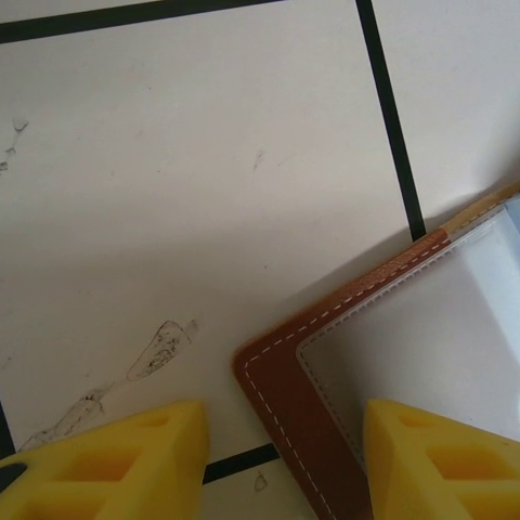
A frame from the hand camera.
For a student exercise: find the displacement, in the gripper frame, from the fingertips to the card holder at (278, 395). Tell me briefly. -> 0.1 cm left, 0.3 cm up and 0.4 cm forward to get there.
